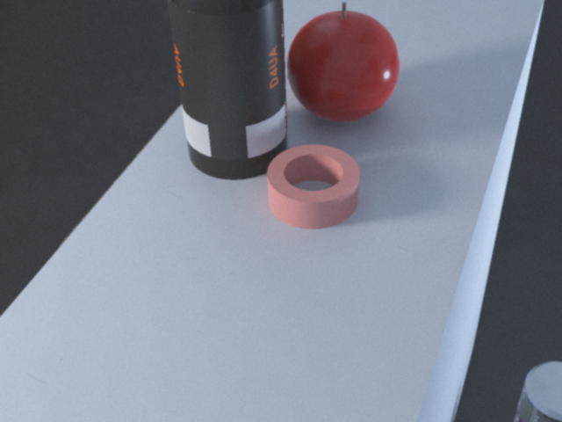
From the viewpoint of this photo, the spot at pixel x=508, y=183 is 111.7 cm away.
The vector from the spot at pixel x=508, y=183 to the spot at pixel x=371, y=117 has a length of 67.9 cm.
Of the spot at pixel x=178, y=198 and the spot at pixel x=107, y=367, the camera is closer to the spot at pixel x=107, y=367.
